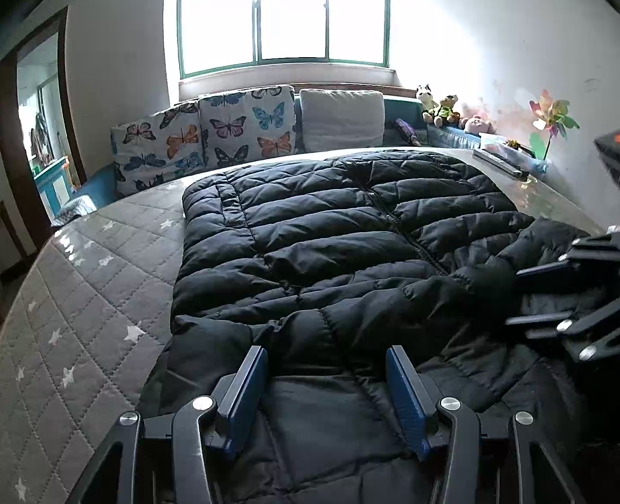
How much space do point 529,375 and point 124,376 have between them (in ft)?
0.916

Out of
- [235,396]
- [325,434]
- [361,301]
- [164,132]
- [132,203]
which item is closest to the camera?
[235,396]

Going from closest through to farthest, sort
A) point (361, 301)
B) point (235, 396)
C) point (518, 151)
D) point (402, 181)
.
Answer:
point (235, 396) < point (361, 301) < point (402, 181) < point (518, 151)

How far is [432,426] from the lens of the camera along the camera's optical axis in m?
0.061

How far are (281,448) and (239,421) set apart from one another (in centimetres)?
4.4

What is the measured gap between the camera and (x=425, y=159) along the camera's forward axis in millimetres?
371

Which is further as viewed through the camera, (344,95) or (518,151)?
(344,95)

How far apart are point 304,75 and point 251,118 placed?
1.031 metres

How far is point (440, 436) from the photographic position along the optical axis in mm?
57

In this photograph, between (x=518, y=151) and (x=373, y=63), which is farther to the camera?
(x=373, y=63)

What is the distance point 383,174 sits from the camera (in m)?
0.318

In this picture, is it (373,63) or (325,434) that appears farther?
(373,63)

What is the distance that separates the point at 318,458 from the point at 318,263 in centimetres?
13.6

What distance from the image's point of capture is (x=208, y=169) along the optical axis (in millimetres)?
1531

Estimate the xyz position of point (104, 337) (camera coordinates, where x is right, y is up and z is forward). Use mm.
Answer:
(-183, -68, 175)

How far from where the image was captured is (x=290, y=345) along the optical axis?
0.138 meters

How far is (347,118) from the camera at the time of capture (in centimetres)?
160.0

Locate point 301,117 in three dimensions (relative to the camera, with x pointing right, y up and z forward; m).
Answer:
(-0.063, 0.888, 1.605)

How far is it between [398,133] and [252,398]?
2044mm

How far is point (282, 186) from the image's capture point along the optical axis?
30.2cm

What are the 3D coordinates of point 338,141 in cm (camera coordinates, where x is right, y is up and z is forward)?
(17.6, 72.6, 163.7)

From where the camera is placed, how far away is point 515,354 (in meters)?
0.126

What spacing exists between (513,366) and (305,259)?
0.551ft
